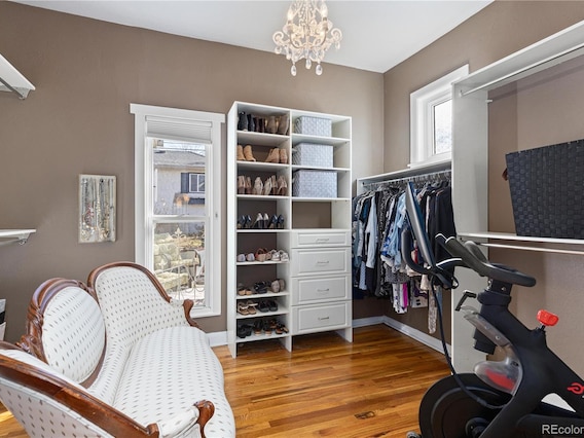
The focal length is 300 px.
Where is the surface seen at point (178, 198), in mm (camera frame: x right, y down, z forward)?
(-1062, -186, 2734)

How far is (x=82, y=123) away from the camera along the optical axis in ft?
7.88

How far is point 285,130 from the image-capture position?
280 cm

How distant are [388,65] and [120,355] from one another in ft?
11.9

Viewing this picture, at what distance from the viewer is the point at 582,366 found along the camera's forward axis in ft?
6.02

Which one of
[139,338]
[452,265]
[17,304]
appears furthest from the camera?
[17,304]

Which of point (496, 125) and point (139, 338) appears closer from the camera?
point (139, 338)

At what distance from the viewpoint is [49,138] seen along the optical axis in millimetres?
2311

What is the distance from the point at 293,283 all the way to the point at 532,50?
2.25m

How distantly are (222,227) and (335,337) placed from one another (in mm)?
1593

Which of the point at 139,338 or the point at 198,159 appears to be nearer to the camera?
the point at 139,338

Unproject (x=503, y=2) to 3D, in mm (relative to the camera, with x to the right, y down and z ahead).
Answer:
(1581, -1625, 2313)

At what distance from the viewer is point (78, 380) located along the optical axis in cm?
120

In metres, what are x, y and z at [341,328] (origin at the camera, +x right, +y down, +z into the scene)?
(0.49, 1.08, 2.97)

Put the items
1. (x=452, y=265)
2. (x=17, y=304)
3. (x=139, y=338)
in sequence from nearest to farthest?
1. (x=452, y=265)
2. (x=139, y=338)
3. (x=17, y=304)

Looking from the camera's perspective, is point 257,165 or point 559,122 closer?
point 559,122

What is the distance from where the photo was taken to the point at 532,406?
1262 mm

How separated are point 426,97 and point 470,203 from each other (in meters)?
1.44

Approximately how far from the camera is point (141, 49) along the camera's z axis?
2589mm

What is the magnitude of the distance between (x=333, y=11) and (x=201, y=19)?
111 cm

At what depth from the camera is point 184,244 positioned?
2790 millimetres

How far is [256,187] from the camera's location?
2742 millimetres

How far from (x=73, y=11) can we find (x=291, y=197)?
2.36 m
